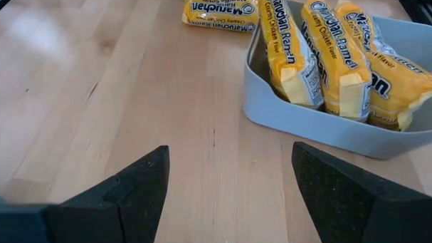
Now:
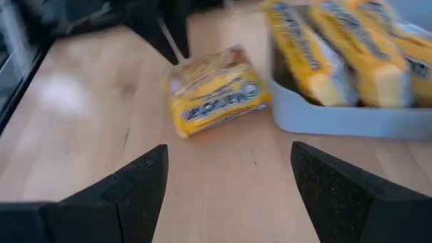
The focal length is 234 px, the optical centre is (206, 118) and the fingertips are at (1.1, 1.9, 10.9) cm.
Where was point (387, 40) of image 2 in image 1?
[361, 52]
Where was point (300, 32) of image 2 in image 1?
[286, 25]
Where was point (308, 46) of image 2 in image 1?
[289, 40]
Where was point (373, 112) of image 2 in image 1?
[333, 119]
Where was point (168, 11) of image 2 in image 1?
out of view
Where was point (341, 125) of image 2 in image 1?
[302, 125]
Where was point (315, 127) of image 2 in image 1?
[278, 122]
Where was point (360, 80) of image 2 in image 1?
[327, 83]
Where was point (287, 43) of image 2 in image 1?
[271, 33]
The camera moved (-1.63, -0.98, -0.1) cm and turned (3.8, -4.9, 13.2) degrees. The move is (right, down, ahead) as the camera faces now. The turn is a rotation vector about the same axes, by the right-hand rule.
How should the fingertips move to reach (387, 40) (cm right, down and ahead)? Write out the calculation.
In image 1: (361, 52)
Lens distortion: small
Without the rotation = (361, 52) rotated by (-3.8, 4.9, -13.2) degrees = (369, 28)
Disparity in x = 369 - 387 = -18 px
Pixels from centre = 369 - 206 = 163 px
Depth = (focal length * move right - pixels from centre * move ahead) / disparity = (234 * (-1.63) - 163 * (-0.1)) / (-18) = (-381.42 - (-16.3)) / (-18) = -365.12 / (-18) = 20.3 cm
Right of the camera ~ 16.0 cm
Down from the camera ~ -6.9 cm
Offset = (right, down, depth) - fingertips = (16.0, -6.9, 20.3) - (1.1, 1.9, 10.9) = (14.9, -8.8, 9.4) cm
Is that point where the fingertips would close? no
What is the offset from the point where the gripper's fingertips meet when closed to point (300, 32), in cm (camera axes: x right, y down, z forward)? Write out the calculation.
In image 1: (286, 25)
Lens distortion: small
Without the rotation = (286, 25) rotated by (-3.8, 4.9, -13.2) degrees = (284, 22)
Disparity in x = 284 - 300 = -16 px
Pixels from centre = 284 - 206 = 78 px
Depth = (focal length * move right - pixels from centre * move ahead) / disparity = (234 * (-1.63) - 78 * (-0.1)) / (-16) = (-381.42 - (-7.8)) / (-16) = -373.62 / (-16) = 23.4 cm
Right of the camera ~ 9.5 cm
Down from the camera ~ -8.7 cm
Offset = (right, down, depth) - fingertips = (9.5, -8.7, 23.4) - (1.1, 1.9, 10.9) = (8.4, -10.6, 12.5) cm
Is that point where the fingertips would close? no
